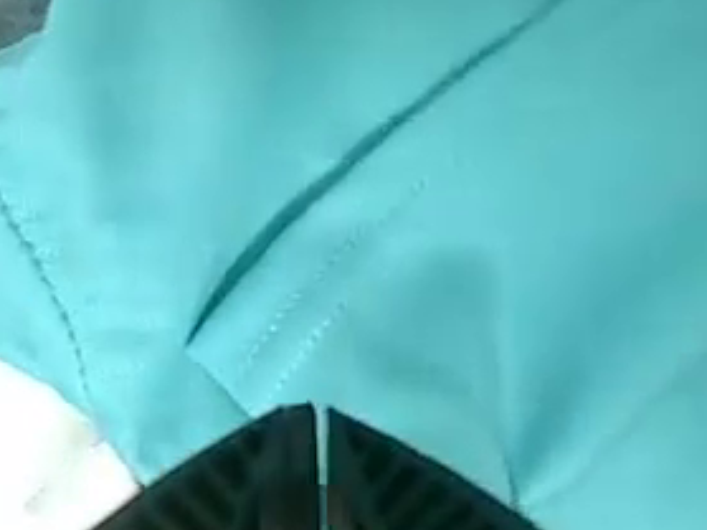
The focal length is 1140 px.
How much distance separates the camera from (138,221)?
0.606 ft

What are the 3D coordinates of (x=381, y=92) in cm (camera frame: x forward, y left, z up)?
(19.8, -0.5, 3.0)

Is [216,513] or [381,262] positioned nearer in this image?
[216,513]

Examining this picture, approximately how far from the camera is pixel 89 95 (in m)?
0.18

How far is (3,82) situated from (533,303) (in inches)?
3.75

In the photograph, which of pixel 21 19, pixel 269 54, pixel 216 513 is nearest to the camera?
pixel 216 513

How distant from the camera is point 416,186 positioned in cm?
19.8

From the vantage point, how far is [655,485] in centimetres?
20.9

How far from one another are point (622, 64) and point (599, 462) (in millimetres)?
71

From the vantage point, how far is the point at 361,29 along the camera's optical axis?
0.19 m

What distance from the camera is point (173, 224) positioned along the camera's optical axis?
18.7 cm

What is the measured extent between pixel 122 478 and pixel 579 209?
101 millimetres

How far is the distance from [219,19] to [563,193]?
6.6 cm

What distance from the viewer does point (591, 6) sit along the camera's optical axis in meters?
0.19

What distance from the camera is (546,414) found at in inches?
7.83

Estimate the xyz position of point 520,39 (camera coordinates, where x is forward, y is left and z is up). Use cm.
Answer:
(19.5, -2.9, 3.9)

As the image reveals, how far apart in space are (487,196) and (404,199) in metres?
0.01

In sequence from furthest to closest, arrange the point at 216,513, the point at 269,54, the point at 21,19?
the point at 21,19 → the point at 269,54 → the point at 216,513

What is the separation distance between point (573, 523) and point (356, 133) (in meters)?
0.08

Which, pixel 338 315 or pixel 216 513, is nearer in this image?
pixel 216 513

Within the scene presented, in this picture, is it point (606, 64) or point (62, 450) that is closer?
point (606, 64)

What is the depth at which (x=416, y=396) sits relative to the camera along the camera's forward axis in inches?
7.72

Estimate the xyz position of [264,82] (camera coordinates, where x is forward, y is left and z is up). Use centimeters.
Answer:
(18.7, 1.5, 3.0)
